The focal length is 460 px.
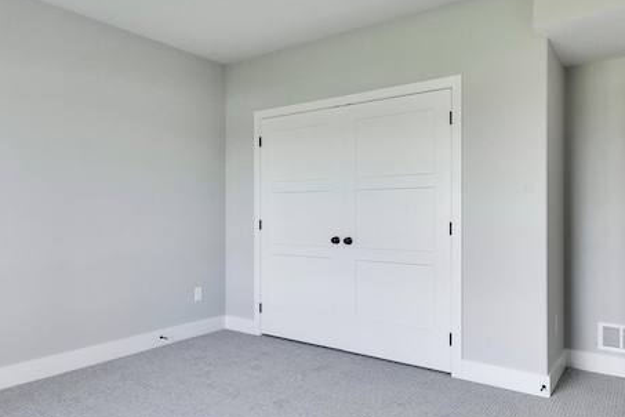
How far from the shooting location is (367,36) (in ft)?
12.1

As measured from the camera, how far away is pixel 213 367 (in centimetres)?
338

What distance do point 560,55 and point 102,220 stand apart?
3.58 meters

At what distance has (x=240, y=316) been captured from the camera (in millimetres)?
4467

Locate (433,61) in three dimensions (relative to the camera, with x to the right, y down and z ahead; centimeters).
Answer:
(88, -107, 338)

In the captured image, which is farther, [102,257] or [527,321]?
[102,257]

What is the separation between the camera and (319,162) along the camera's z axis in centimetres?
396

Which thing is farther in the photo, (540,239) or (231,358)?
(231,358)

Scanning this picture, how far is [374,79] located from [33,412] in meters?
3.20

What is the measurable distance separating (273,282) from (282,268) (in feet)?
0.54

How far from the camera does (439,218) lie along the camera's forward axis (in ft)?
11.0

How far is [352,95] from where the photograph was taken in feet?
12.3

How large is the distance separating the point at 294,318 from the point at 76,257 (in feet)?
6.08

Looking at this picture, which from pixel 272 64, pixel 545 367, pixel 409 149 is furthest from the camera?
pixel 272 64

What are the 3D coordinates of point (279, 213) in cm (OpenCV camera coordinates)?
(-30, 5, 421)

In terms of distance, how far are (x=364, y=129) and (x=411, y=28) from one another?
32.1 inches

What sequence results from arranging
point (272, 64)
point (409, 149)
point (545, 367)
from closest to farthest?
point (545, 367) < point (409, 149) < point (272, 64)

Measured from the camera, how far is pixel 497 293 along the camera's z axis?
3107 mm

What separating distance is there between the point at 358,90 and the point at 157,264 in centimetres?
224

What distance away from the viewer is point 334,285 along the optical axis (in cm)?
388

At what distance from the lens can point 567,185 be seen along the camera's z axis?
3538 mm

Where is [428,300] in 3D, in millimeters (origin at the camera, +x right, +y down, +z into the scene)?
(852, 676, 3401)

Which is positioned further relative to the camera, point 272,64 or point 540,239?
point 272,64
